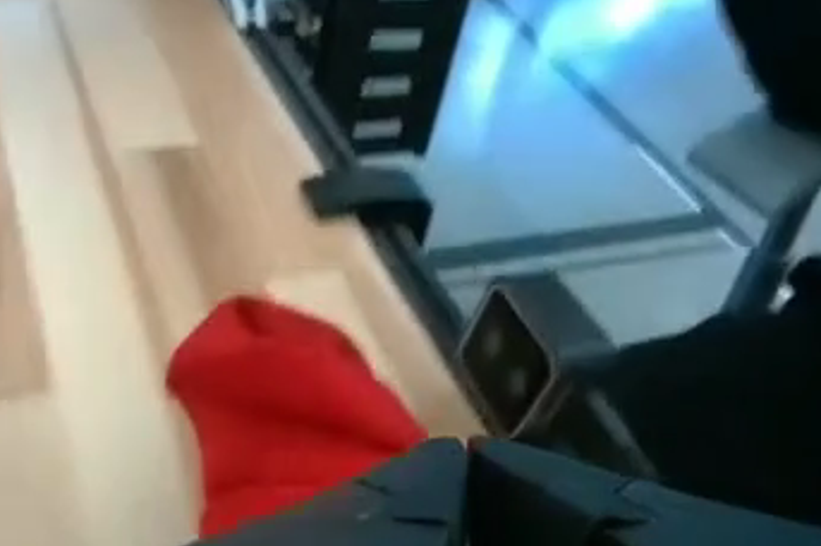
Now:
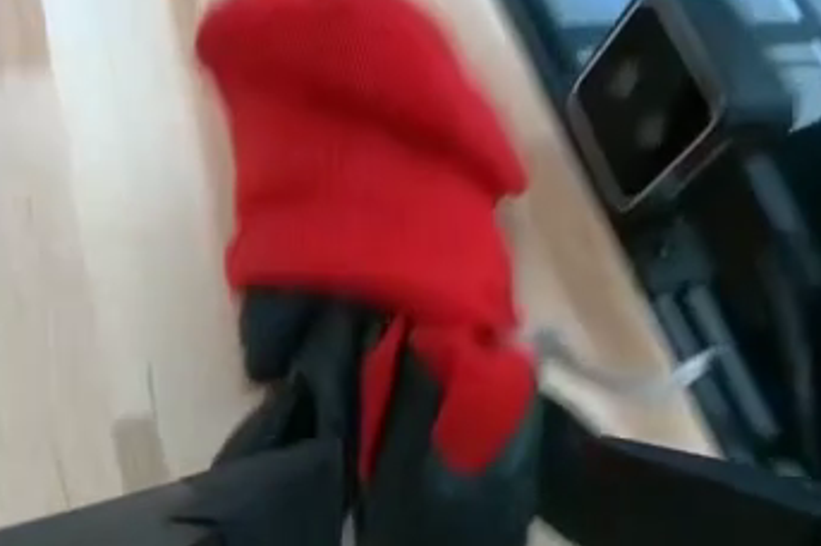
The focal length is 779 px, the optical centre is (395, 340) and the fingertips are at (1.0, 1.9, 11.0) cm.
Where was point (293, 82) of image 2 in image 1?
[241, 404]
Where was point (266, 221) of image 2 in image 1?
[227, 501]
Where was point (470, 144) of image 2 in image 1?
[376, 428]
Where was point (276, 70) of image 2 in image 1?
[229, 397]
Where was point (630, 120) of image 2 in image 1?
[502, 375]
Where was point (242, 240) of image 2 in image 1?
[210, 516]
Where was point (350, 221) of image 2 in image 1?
[288, 494]
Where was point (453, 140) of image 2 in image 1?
[363, 427]
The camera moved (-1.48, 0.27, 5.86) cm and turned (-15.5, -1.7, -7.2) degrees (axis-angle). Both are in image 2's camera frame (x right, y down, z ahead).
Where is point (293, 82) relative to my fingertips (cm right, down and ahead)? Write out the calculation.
Match in image 1: (241, 404)
Lens distortion: small
Corrected for the turn = (241, 404) rotated by (15.5, 1.7, 7.2) degrees = (269, 173)
Disparity in y = 173 - 82 = 91 px
Pixels from centre = 173 - 340 = -167 px
Depth = (focal length * move down - pixels from centre * move ahead) / disparity = (779 * 0.27 - (-167) * 5.86) / 91 = (210.33 - (-978.62)) / 91 = 1188.95 / 91 = 13.1 cm
Right of the camera = (x - centre x) * depth / focal length = (293 - 395) * 13.1 / 779 = -1.7 cm
Down from the camera = (y - centre y) * depth / focal length = (82 - 340) * 13.1 / 779 = -4.3 cm
Offset = (right, down, depth) - fingertips = (-1.7, -4.3, 13.1) - (1.0, 1.9, 11.0) = (-2.7, -6.2, 2.1) cm
If I closed now, would that point be between the fingertips? no
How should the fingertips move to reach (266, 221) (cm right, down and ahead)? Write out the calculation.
Match in image 1: (227, 501)
Lens distortion: small
Corrected for the turn = (227, 501) rotated by (15.5, 1.7, 7.2) degrees = (248, 268)
Disparity in y = 268 - 221 = 47 px
Pixels from centre = 268 - 340 = -72 px
Depth = (focal length * move down - pixels from centre * move ahead) / disparity = (779 * 0.27 - (-72) * 5.86) / 47 = (210.33 - (-421.92)) / 47 = 632.25 / 47 = 13.5 cm
Right of the camera = (x - centre x) * depth / focal length = (266 - 395) * 13.5 / 779 = -2.2 cm
Down from the camera = (y - centre y) * depth / focal length = (221 - 340) * 13.5 / 779 = -2.1 cm
Offset = (right, down, depth) - fingertips = (-2.2, -2.1, 13.5) - (1.0, 1.9, 11.0) = (-3.2, -4.0, 2.5) cm
If I closed now, would that point be between the fingertips? no
